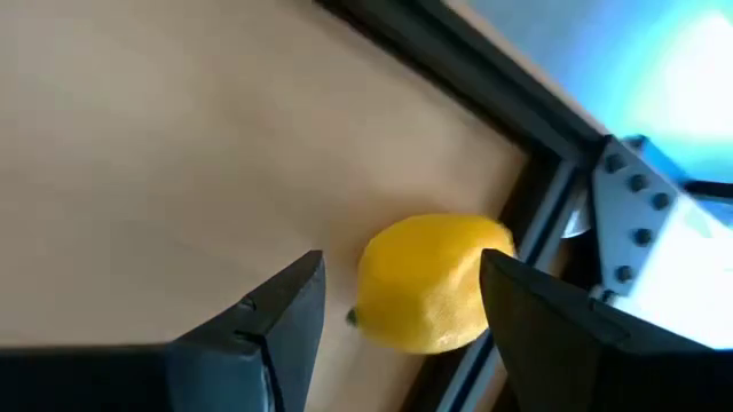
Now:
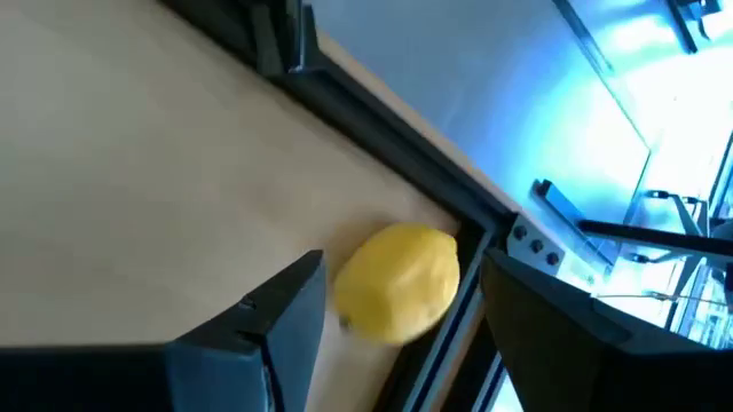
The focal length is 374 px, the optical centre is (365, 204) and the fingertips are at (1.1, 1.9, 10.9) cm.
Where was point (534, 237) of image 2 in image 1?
[634, 171]
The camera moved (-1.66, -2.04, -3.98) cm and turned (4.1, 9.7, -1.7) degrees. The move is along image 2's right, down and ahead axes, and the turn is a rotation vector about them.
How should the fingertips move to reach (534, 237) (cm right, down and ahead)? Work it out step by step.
Match in image 1: (634, 171)
Lens distortion: small
Without the rotation = (634, 171) rotated by (-4.1, -9.7, 1.7) degrees = (547, 206)
Shift in y = 206 - 237 = -31 px
Pixels from centre = 206 - 204 = 2 px
Depth = (focal length · move down - pixels from centre · move ahead) / shift = (374 · (-2.04) - 2 · (-3.98)) / (-31) = (-762.96 - (-7.96)) / (-31) = -755 / (-31) = 24.4 cm
Right of the camera = (x - centre x) · depth / focal length = (534 - 365) · 24.4 / 374 = 11.0 cm
Down from the camera = (y - centre y) · depth / focal length = (237 - 204) · 24.4 / 374 = 2.2 cm
Offset = (right, down, depth) - fingertips = (11.0, 2.2, 24.4) - (1.1, 1.9, 10.9) = (9.9, 0.3, 13.5) cm
Between the fingers? no
